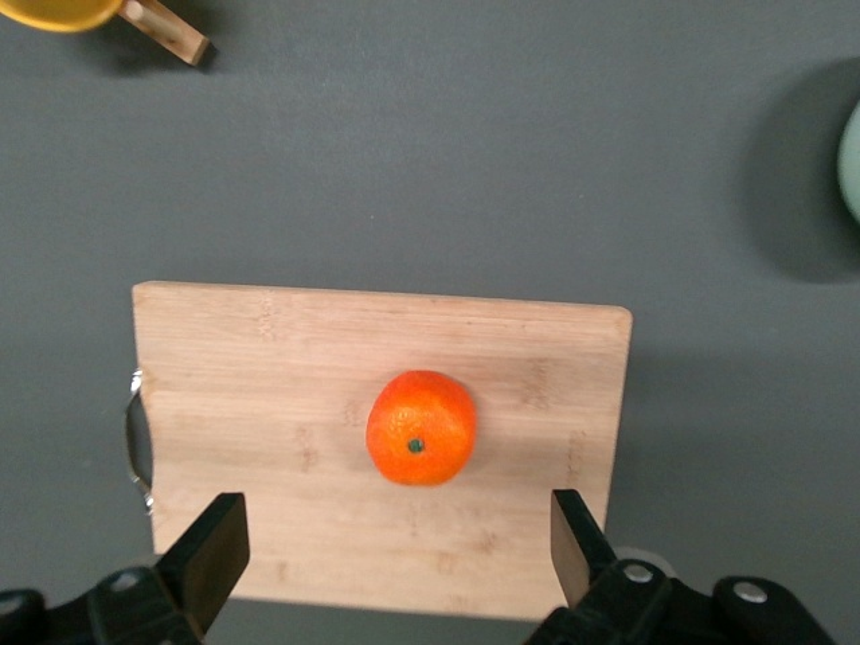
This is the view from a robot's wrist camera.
* **the board @ (264, 379) camera range (cm):** 36.0
* **the orange @ (422, 419) camera range (cm):** 30.3
* **point-to-point distance the orange @ (422, 419)–the board @ (264, 379) (cm):** 12.6
* **the board @ (264, 379) width (cm):** 32.8
